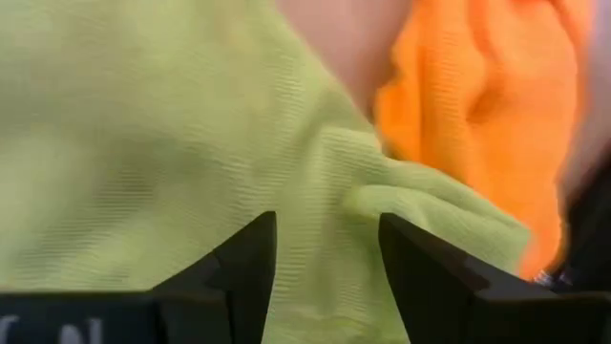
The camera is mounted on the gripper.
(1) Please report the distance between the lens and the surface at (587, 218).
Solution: 7.7 in.
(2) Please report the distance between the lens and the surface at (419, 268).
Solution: 3.0 in.
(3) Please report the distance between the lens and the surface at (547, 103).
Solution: 5.4 in.
